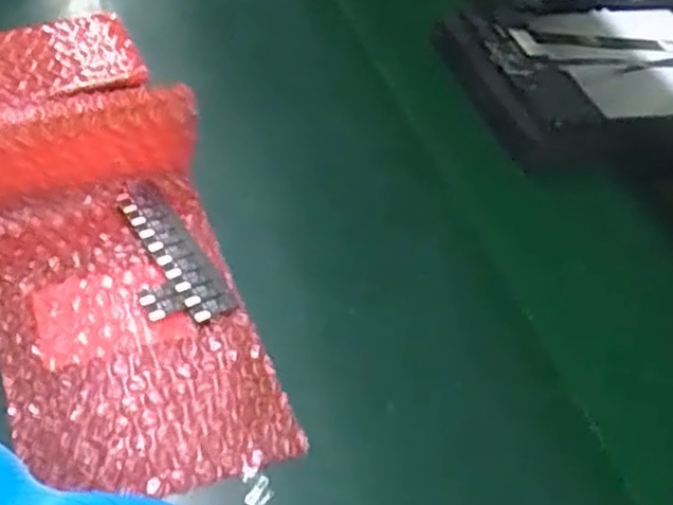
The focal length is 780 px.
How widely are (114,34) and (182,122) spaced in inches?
4.25

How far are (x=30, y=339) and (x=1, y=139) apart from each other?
9.8cm

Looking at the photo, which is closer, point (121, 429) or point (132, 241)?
point (121, 429)

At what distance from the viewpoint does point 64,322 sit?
0.358m

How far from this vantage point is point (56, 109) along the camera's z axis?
37.4 centimetres

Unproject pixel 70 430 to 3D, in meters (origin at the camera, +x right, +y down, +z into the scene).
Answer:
(-0.116, 0.077, 0.324)

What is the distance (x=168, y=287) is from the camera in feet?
1.241

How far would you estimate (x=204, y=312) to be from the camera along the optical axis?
1.224 feet

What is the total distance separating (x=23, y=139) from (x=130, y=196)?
0.228 ft

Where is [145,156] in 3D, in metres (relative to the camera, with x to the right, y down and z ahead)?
(-0.103, -0.052, 0.404)

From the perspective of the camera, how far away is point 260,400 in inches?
13.65

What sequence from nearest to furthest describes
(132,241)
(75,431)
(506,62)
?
1. (75,431)
2. (132,241)
3. (506,62)

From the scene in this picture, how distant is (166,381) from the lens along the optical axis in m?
0.350

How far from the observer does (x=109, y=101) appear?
385 millimetres

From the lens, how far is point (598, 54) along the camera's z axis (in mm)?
568

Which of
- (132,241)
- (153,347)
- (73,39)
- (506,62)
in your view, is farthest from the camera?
(506,62)

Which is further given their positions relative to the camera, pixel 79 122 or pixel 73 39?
pixel 73 39

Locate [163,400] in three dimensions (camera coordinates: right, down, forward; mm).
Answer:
(-79, 67, 344)

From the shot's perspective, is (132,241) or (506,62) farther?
(506,62)

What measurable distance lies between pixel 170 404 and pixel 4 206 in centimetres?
14.5

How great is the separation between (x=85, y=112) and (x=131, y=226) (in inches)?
2.53

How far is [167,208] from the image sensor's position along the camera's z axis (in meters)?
0.413

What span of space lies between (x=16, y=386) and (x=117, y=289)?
6.9 cm
